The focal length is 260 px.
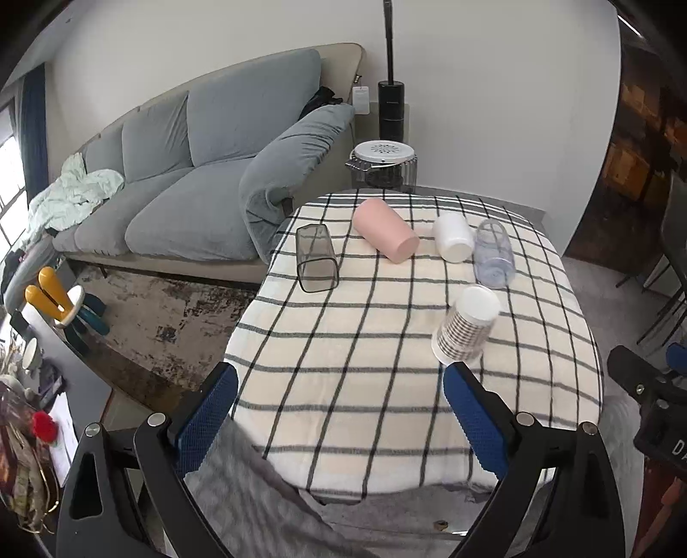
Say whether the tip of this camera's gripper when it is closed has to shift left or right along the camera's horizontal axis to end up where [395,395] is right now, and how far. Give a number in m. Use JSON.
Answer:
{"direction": "right", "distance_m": 0.068}

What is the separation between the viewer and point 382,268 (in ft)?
1.410

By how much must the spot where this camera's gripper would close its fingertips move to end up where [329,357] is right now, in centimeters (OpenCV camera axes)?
(-1.2, 5.0, 20.2)

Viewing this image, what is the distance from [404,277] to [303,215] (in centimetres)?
26.4

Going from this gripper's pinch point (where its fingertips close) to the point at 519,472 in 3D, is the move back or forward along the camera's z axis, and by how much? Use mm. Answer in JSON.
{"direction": "back", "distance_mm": 88}

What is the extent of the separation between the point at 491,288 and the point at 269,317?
0.356 metres

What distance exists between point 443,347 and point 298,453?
215 mm

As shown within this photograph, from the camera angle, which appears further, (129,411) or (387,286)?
(129,411)

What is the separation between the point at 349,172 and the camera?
0.821m

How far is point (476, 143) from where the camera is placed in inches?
43.49

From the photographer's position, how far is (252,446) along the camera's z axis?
0.839ft

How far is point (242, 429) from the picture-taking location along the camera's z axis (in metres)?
0.275

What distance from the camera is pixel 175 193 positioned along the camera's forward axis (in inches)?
35.73

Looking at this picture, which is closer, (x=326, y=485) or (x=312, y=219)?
(x=326, y=485)

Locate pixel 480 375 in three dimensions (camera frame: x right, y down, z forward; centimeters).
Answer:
(18.2, 10.8, 29.2)

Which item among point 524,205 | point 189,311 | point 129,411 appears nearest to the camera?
point 129,411

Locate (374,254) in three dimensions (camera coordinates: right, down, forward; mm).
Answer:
(62, -65, 451)

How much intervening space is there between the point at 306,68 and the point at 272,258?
963mm

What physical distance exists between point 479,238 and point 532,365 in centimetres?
22.3

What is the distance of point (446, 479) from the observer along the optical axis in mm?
218

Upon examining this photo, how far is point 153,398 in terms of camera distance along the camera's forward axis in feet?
2.495

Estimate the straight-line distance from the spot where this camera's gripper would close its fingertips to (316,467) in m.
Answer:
0.195

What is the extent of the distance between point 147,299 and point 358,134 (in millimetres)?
1366

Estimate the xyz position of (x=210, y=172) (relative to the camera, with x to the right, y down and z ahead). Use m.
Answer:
(-0.594, -0.554, 1.024)

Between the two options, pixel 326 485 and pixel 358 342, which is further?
pixel 358 342

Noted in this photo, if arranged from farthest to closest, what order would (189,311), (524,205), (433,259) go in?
(524,205) > (189,311) > (433,259)

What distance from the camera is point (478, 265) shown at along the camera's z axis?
0.374 metres
